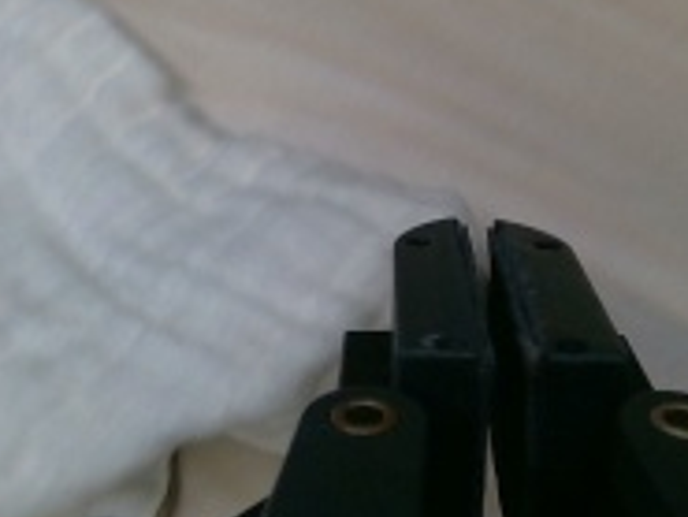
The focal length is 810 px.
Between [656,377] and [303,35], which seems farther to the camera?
[303,35]

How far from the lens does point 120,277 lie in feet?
0.475

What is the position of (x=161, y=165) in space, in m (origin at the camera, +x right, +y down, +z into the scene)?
(-0.034, -0.018, 0.153)

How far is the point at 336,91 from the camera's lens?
0.156 m

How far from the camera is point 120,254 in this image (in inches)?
5.76

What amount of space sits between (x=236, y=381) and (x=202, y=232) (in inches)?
1.16

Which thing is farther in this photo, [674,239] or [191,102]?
[191,102]

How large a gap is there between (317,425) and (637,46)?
11.7 centimetres

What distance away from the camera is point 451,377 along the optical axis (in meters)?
0.075

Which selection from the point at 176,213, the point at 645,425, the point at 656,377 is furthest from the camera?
the point at 176,213

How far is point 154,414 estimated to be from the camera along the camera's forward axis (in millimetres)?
132

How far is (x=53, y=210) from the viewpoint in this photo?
0.151 m

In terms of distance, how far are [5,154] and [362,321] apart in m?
0.081

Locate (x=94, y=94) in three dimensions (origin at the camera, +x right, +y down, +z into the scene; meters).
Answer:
(-0.049, -0.032, 0.161)

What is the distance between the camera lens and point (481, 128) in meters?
0.150

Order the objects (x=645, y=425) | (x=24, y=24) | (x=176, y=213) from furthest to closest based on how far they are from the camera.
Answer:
(x=24, y=24) > (x=176, y=213) > (x=645, y=425)

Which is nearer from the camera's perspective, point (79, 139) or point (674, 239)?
point (674, 239)

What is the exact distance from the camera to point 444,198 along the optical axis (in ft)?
0.473

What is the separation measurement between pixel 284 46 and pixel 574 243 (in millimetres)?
70

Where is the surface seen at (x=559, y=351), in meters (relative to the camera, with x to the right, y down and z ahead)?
(0.020, 0.008, 0.073)

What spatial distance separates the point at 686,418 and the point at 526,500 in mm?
17

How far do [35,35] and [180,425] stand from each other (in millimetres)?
94

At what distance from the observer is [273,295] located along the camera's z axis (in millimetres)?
140
